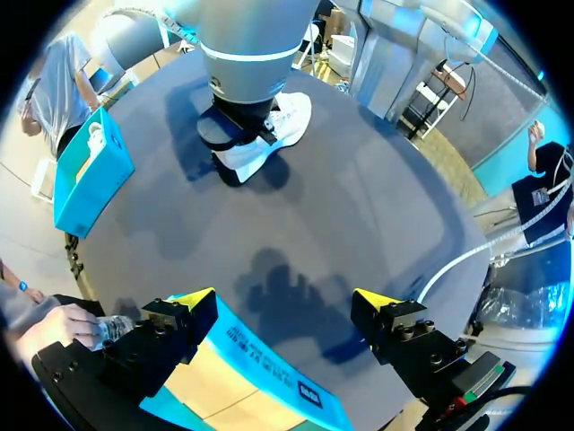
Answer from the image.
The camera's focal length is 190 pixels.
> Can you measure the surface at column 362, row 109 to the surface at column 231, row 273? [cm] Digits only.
57.4
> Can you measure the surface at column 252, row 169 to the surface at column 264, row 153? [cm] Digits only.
4.1
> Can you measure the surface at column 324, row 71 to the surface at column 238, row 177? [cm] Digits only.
218.3
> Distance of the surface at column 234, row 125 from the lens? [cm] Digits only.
23.6
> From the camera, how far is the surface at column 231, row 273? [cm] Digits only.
34.1
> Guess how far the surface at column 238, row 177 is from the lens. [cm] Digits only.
37.6
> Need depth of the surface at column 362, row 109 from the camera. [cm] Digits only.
47.6
